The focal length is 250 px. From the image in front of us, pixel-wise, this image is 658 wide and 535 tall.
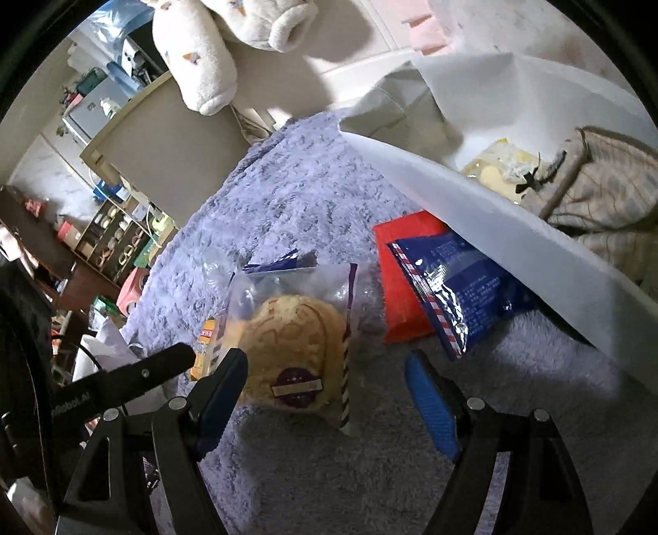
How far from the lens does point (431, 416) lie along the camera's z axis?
0.079 metres

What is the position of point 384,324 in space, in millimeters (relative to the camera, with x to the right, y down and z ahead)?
(41, 26, 170)

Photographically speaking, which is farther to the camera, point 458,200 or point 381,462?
point 381,462

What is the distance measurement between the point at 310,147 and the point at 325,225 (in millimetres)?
214

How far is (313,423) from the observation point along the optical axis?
0.509ft

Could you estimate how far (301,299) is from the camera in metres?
0.172

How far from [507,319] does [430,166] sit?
99 mm

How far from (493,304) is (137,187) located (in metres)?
0.726

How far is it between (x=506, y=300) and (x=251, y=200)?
0.382 meters

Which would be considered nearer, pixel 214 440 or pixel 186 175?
pixel 214 440

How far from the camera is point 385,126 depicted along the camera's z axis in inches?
6.96

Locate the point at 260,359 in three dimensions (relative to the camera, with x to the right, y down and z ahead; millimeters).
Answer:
(-42, 47, 157)

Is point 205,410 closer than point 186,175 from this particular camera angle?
Yes

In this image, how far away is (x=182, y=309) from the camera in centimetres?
34.3

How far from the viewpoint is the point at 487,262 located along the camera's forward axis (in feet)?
0.390

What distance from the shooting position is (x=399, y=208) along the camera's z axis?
214mm

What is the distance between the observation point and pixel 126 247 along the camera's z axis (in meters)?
1.823
